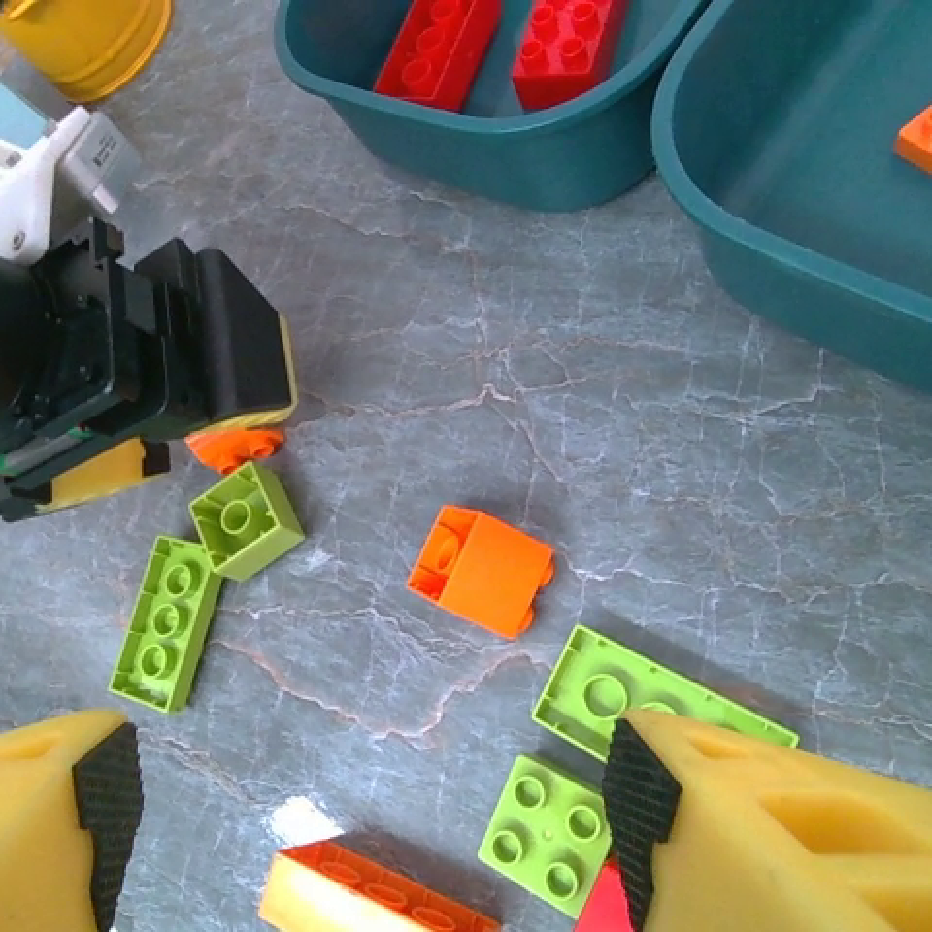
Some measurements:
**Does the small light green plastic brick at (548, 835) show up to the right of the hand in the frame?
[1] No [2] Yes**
[2] Yes

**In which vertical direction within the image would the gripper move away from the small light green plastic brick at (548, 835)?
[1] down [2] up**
[2] up

